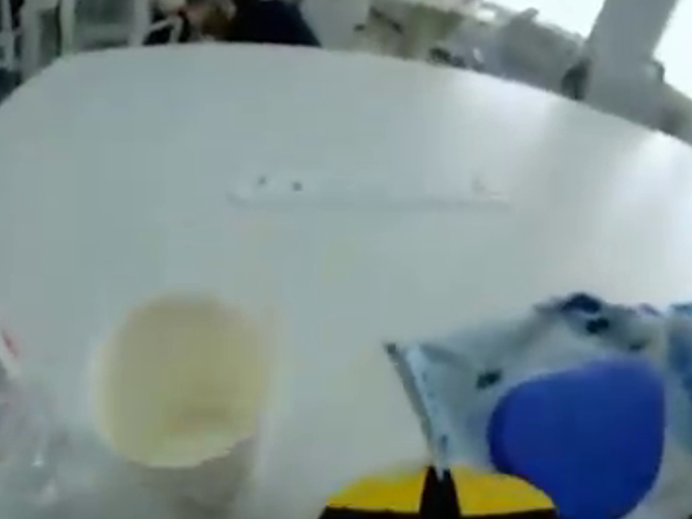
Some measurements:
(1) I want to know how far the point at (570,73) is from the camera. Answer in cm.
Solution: 198.1
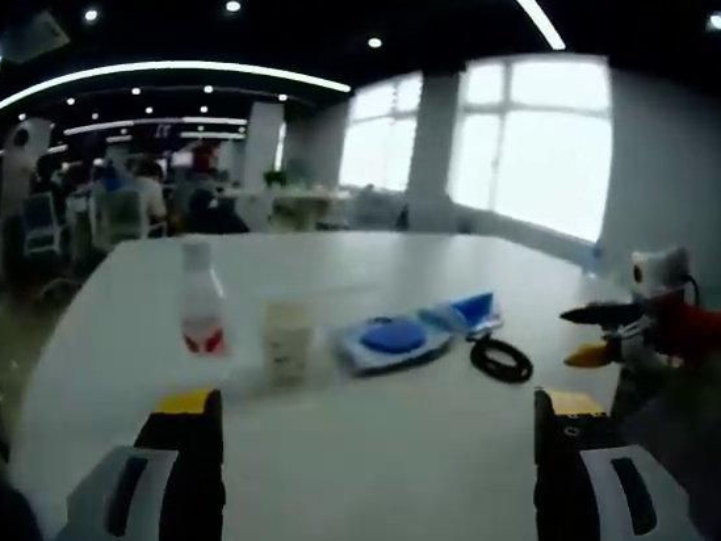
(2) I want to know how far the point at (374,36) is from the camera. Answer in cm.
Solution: 267.8
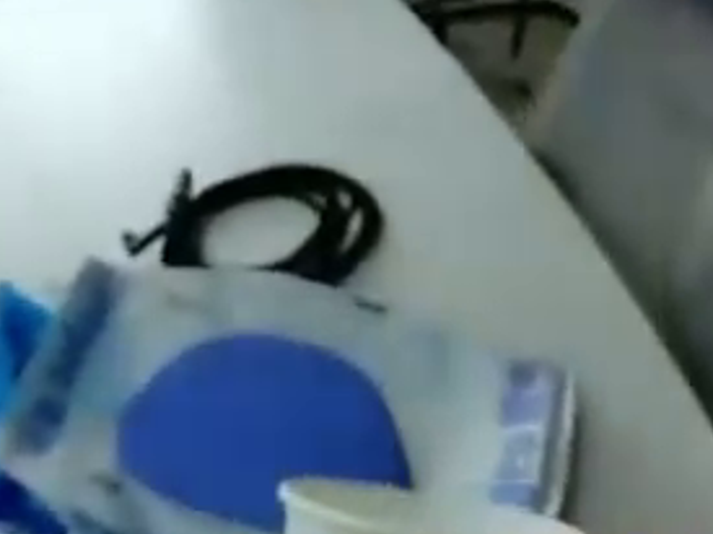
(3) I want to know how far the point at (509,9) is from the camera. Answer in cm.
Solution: 159.4
